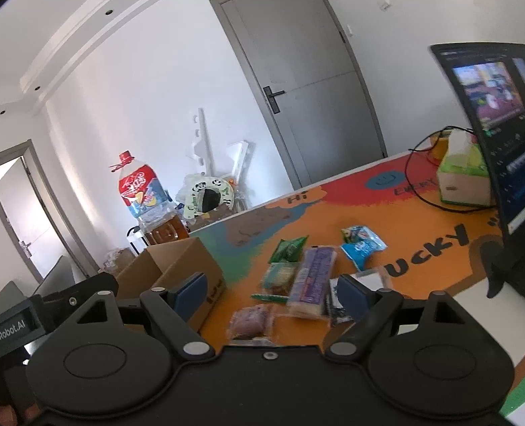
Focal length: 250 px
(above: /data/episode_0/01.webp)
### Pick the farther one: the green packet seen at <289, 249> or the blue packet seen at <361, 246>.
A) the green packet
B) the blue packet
A

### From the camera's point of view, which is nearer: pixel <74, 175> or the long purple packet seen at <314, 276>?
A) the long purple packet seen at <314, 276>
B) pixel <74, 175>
A

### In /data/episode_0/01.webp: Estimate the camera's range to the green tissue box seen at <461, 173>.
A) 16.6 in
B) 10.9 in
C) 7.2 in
B

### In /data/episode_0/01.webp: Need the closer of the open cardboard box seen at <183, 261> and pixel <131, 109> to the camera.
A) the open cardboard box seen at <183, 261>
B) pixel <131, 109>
A

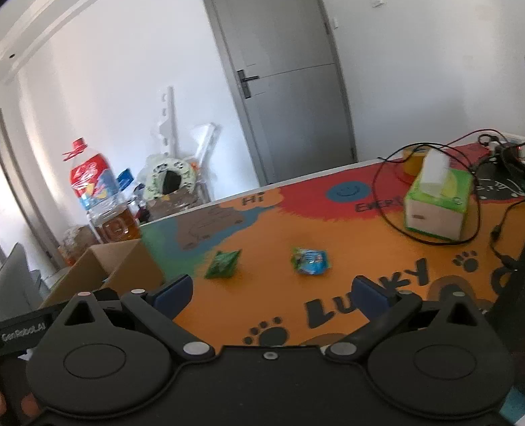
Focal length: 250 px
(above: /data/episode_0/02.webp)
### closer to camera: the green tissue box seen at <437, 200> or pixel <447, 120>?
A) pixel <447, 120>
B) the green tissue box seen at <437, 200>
B

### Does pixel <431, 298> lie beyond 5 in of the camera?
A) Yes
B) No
A

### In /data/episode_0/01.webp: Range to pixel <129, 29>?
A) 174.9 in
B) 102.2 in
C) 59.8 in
C

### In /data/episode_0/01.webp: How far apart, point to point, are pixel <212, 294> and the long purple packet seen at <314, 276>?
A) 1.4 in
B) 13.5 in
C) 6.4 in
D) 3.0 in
C

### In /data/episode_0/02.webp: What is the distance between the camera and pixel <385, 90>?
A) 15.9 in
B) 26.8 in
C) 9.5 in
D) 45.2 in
D

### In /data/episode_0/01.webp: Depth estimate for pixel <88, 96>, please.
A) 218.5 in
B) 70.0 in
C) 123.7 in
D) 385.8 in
B

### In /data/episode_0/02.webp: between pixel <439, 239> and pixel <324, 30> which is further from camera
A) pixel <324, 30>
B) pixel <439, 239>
A

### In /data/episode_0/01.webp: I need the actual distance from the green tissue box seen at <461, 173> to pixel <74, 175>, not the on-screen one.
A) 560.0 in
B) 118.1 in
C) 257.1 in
B

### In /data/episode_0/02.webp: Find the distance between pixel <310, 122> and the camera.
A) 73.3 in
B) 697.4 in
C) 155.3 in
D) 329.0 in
A

